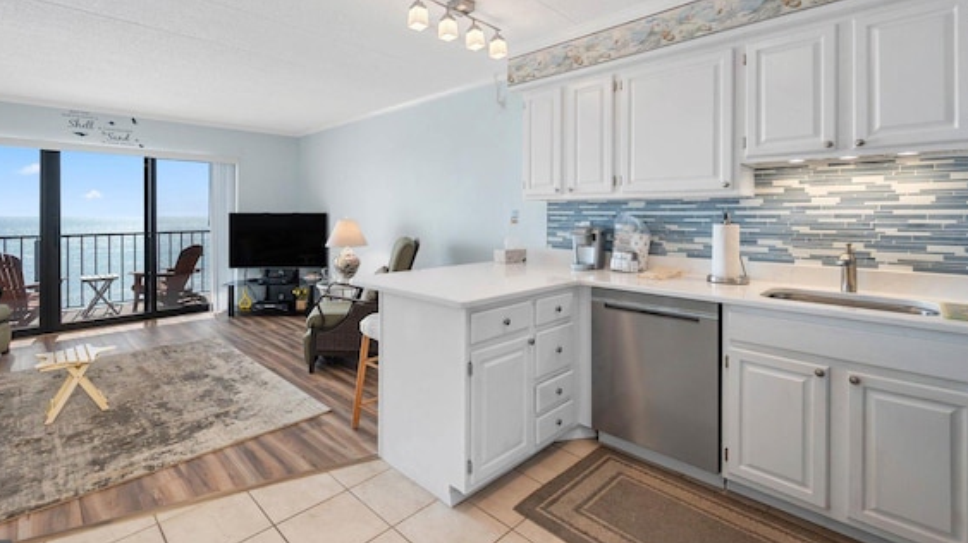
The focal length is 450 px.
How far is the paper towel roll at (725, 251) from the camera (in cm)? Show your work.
Edges: (725, 222), (725, 281)
True size ~ 30.4 cm
Apparent size = 281 - 222 = 59 px
Depth = focal length * true size / apparent size = 450 * 30.4 / 59 = 231.9 cm
